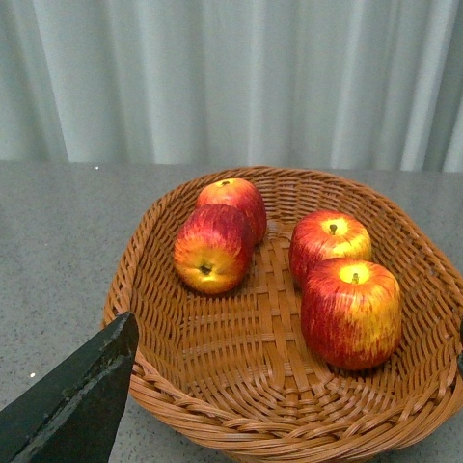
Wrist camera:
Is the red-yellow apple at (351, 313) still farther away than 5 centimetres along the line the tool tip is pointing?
yes
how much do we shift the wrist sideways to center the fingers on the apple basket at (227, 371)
left: 3.0 centimetres
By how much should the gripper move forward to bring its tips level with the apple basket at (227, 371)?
about 10.2 centimetres
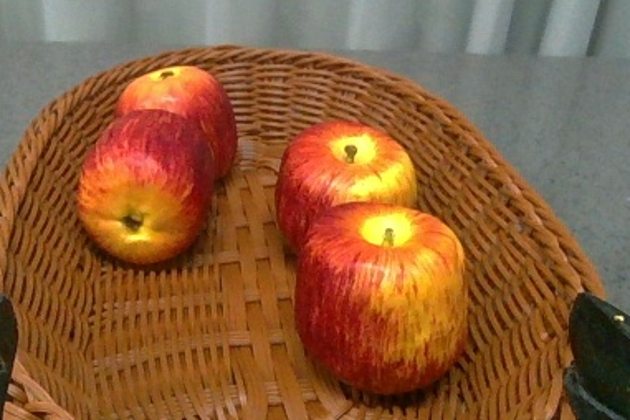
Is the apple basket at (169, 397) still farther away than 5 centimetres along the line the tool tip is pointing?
yes
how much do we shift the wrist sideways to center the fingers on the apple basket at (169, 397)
left: 3.0 centimetres
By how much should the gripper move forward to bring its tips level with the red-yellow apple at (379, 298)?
about 9.9 centimetres
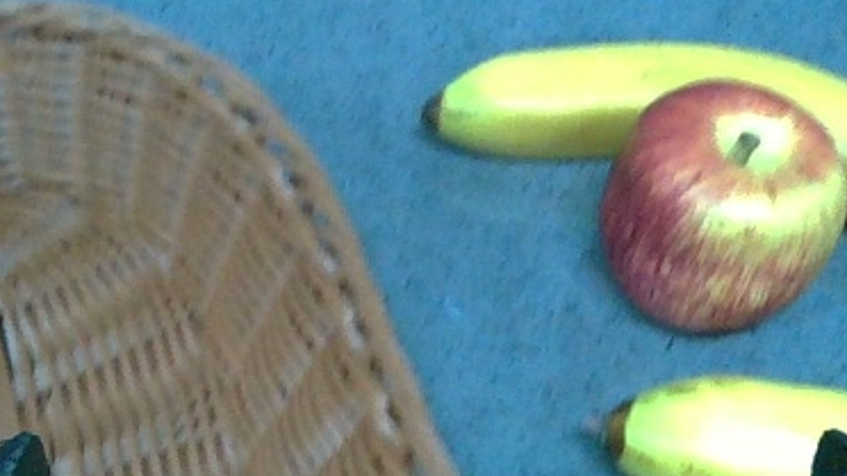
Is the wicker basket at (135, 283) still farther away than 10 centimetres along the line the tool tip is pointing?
yes
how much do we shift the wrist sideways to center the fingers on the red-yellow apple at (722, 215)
right: 9.7 centimetres
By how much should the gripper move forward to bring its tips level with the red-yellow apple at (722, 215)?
about 14.1 centimetres
